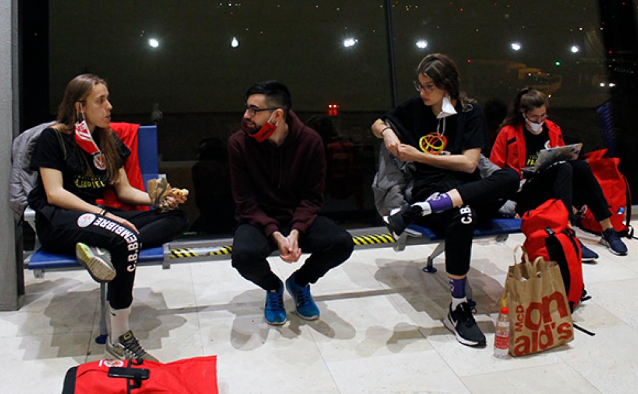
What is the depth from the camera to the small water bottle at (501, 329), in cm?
273.4
